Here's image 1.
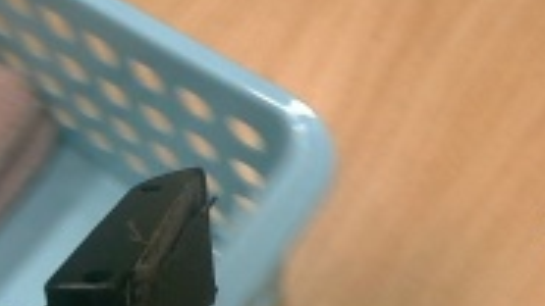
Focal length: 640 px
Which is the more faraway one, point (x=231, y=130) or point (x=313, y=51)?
point (x=313, y=51)
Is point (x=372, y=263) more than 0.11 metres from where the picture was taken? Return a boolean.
true
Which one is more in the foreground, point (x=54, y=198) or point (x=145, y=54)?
point (x=145, y=54)
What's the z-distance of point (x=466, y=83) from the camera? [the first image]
0.252 metres
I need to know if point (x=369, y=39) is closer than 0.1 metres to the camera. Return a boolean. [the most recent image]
false
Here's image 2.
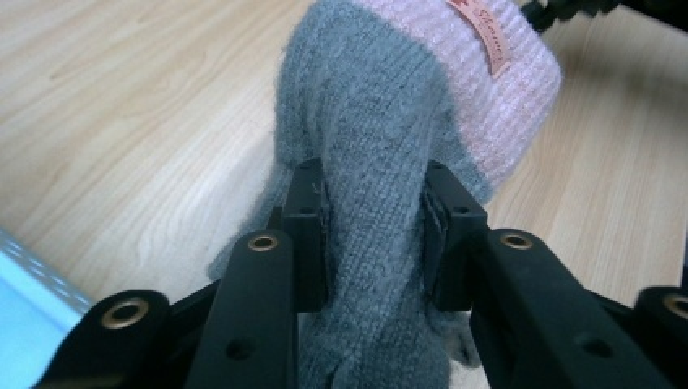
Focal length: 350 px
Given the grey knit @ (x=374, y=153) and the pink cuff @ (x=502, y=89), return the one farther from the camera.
the pink cuff
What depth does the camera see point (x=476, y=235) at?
0.077 metres
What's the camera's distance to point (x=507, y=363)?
0.064 metres
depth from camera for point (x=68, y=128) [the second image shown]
0.221 metres
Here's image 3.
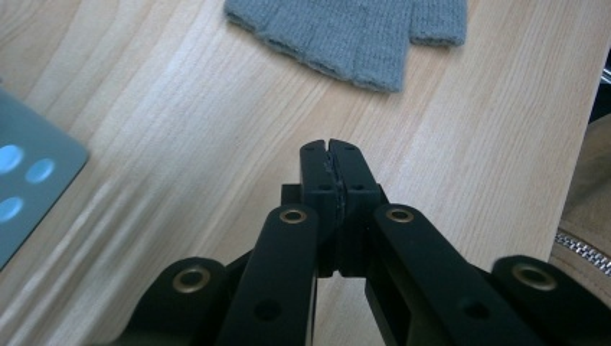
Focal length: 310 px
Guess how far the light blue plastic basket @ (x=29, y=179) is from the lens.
0.102 metres
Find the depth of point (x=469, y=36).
0.170 metres
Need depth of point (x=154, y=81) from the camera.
0.141 metres
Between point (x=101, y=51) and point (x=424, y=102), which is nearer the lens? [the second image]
point (x=424, y=102)
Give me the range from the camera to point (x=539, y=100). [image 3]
0.167 metres
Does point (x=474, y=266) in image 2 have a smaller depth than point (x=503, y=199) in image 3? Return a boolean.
true
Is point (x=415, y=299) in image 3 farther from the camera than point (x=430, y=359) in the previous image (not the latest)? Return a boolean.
false
